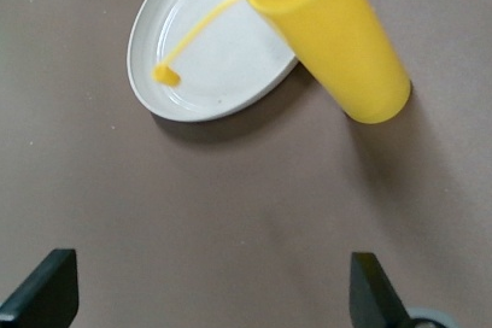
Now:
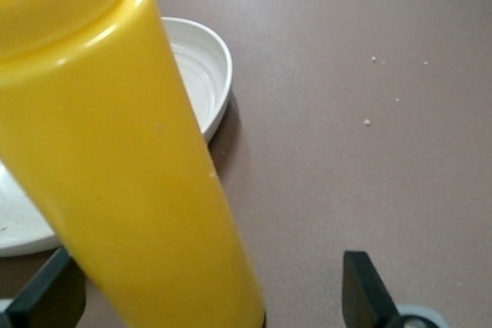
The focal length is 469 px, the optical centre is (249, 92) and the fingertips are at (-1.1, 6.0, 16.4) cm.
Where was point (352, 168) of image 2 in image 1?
out of view
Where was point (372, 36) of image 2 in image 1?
out of view
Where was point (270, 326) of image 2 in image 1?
[414, 84]
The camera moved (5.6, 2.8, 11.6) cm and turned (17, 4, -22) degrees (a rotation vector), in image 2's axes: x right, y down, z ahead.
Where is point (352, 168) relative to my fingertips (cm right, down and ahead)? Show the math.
Match in image 1: out of view, so can't triangulate
Depth by eye ≈ 22.4 cm
Right of the camera = (x - centre x) · depth / focal length = (352 - 249) · 22.4 / 469 = 4.9 cm
Down from the camera = (y - centre y) · depth / focal length = (168 - 92) · 22.4 / 469 = 3.6 cm
Offset = (right, down, depth) - fingertips = (4.9, 3.6, 22.4) - (-1.1, 6.0, 16.4) = (6.0, -2.4, 6.0) cm
Between the fingers? no
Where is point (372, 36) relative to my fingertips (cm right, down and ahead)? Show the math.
Match in image 1: out of view, so can't triangulate
Depth by eye ≈ 31.0 cm
Right of the camera = (x - centre x) · depth / focal length = (372 - 249) · 31.0 / 469 = 8.1 cm
Down from the camera = (y - centre y) · depth / focal length = (36 - 92) · 31.0 / 469 = -3.7 cm
Offset = (right, down, depth) - fingertips = (8.1, -3.7, 31.0) - (-1.1, 6.0, 16.4) = (9.2, -9.7, 14.6) cm
Between the fingers? no
